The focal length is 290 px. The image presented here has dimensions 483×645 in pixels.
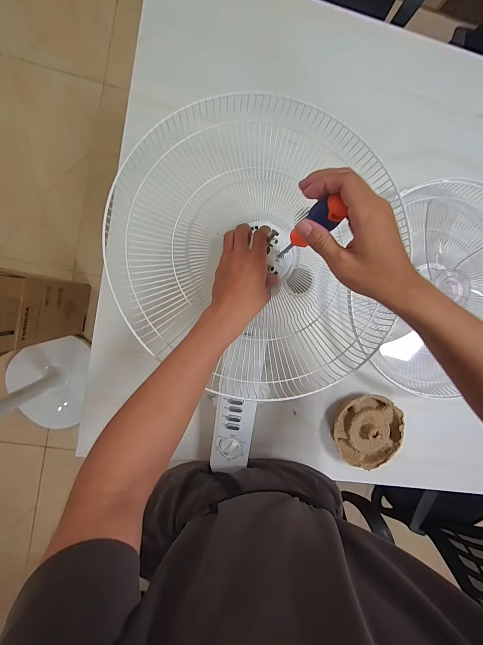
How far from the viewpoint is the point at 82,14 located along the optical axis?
1.051m

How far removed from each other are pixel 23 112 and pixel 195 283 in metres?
1.388

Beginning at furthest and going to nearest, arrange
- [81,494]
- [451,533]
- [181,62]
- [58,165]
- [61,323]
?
[58,165] → [61,323] → [451,533] → [181,62] → [81,494]

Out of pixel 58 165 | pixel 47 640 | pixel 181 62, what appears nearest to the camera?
pixel 47 640

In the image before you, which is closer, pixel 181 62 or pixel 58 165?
pixel 181 62

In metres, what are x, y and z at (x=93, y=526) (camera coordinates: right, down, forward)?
(-0.129, 0.178, 0.253)

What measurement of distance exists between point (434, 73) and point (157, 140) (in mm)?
729

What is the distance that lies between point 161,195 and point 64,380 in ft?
3.563

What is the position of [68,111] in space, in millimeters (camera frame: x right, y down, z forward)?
(-708, -863, 1187)

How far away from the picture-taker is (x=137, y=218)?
42.4 cm

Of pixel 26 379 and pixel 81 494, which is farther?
pixel 26 379

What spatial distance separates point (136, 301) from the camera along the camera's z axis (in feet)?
1.353

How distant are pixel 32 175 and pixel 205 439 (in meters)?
1.295

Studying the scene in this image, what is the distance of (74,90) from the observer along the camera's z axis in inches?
45.94

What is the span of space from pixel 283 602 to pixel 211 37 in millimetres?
924

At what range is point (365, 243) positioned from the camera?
0.266 metres

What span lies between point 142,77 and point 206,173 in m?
0.301

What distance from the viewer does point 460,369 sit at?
305mm

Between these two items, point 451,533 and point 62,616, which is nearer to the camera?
point 62,616

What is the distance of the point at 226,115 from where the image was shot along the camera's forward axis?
435mm

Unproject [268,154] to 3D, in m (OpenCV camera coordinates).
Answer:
(0.043, -0.273, 0.471)

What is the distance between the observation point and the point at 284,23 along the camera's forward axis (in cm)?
65.5

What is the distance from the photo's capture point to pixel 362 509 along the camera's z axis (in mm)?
835
